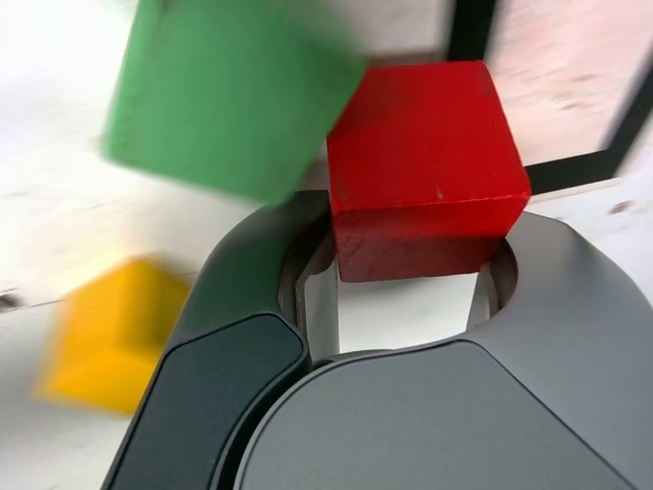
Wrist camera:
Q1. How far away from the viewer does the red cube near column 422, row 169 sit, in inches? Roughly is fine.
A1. Along the camera's viewing axis, the red cube near column 422, row 169 is 3 inches out.

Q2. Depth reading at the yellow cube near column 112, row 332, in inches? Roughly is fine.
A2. In this image, the depth of the yellow cube near column 112, row 332 is roughly 5 inches.

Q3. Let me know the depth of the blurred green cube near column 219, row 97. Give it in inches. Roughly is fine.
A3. By my estimate, the blurred green cube near column 219, row 97 is 3 inches from the camera.

